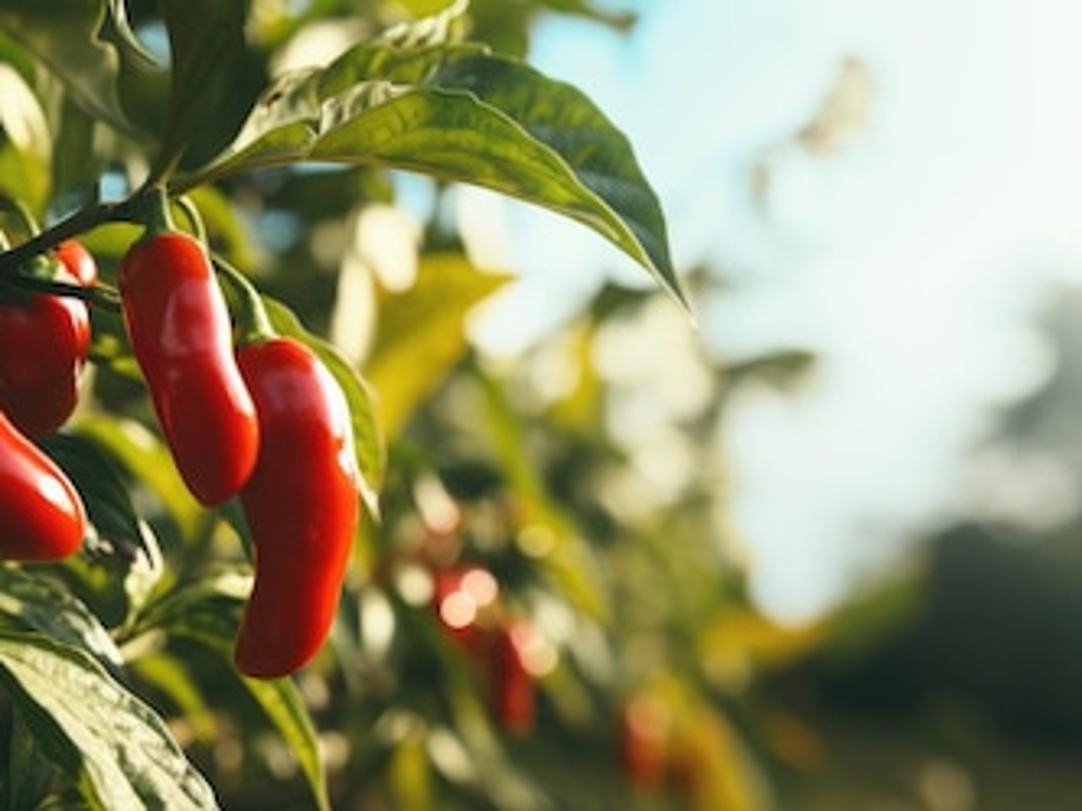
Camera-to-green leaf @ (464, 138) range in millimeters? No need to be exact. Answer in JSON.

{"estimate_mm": 426}

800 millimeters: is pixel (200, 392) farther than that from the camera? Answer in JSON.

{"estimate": false}

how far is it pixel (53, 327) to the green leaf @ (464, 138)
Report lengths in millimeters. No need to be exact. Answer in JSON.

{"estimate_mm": 86}

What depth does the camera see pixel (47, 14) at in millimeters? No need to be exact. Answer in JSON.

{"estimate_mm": 490}

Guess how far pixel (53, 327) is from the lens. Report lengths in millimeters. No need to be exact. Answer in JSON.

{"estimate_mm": 428}

